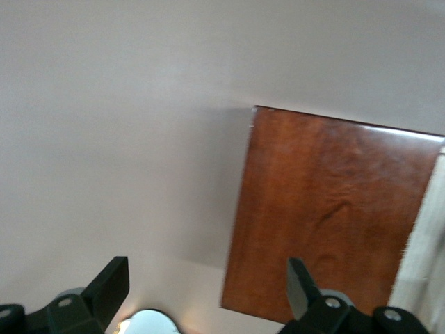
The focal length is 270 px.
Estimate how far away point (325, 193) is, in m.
0.396
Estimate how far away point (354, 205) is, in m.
0.392
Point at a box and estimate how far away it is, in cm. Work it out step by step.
Pixel: (327, 215)
Edge pixels: (238, 206), (406, 241)
Apparent span = √((406 - 238)² + (241 - 206)²) = 172 px
Actual span ≈ 25.1 cm
Distance = focal length · actual span / apparent span = 270 · 25.1 / 172 = 39.4 cm
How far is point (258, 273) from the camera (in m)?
0.440
